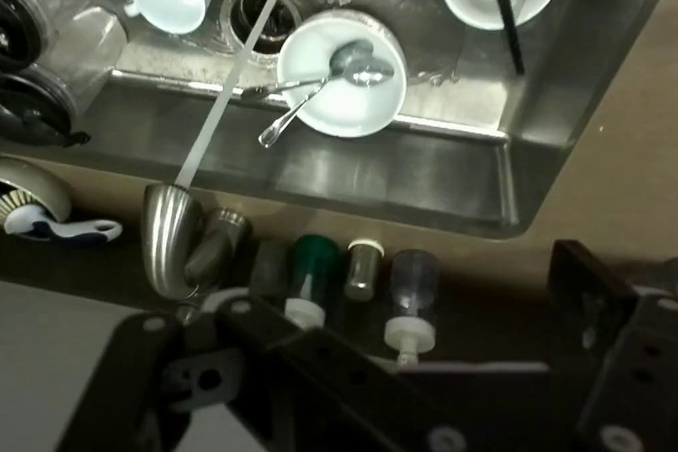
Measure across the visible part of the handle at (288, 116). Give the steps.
Physical span ≈ 10.8 cm
Edge pixels: (261, 144), (321, 84)
Apparent span = √((321 − 261)² + (144 − 84)²) = 85 px
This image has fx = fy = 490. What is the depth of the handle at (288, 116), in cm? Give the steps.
Depth = focal length × physical span ÷ apparent span = 490 × 10.8 ÷ 85 = 62.3 cm
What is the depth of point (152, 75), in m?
0.674
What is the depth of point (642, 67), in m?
0.372
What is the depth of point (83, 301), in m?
0.687
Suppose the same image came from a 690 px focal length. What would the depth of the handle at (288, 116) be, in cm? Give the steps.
Depth = focal length × physical span ÷ apparent span = 690 × 10.8 ÷ 85 = 87.7 cm
